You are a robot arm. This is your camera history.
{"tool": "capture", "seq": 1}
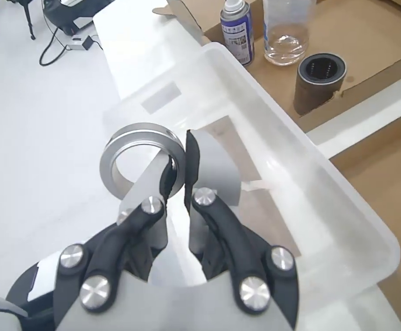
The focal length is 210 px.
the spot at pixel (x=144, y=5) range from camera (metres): 0.542
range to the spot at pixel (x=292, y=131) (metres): 0.204
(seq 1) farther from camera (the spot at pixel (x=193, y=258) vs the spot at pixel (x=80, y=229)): spot at pixel (x=80, y=229)
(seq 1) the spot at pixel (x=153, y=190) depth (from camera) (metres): 0.096
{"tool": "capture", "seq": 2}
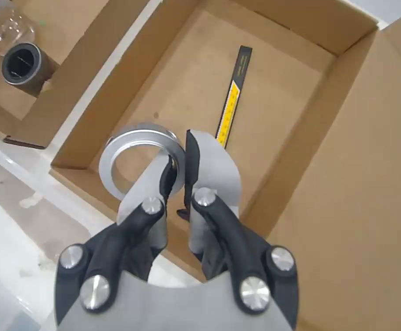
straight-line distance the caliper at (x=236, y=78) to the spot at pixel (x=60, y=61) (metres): 0.244
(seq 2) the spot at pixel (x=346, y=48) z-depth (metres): 0.260
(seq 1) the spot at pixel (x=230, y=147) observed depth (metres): 0.321
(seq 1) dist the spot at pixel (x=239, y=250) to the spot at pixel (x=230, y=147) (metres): 0.256
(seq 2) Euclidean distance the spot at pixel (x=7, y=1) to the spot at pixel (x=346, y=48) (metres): 0.427
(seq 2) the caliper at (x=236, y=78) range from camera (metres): 0.266
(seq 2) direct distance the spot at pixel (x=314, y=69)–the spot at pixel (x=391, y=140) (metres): 0.123
